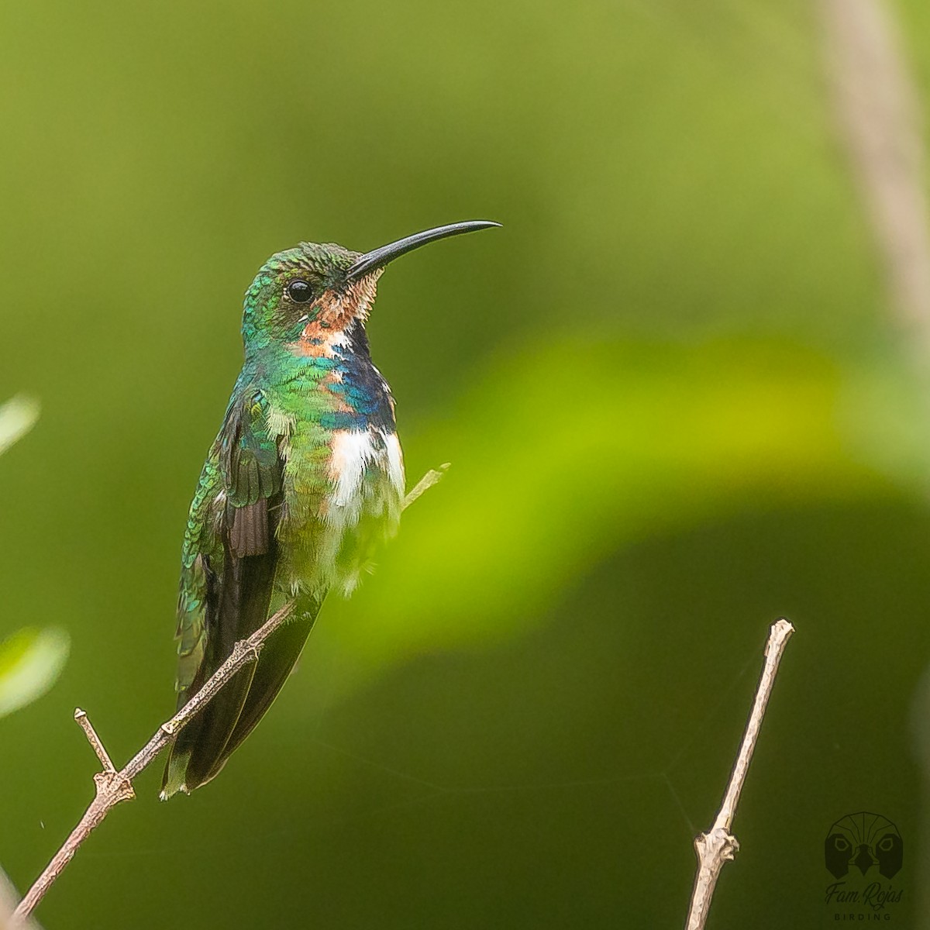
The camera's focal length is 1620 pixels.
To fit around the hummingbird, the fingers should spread 34mm.
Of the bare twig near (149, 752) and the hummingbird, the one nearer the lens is the bare twig.
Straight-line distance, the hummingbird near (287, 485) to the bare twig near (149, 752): 58mm.
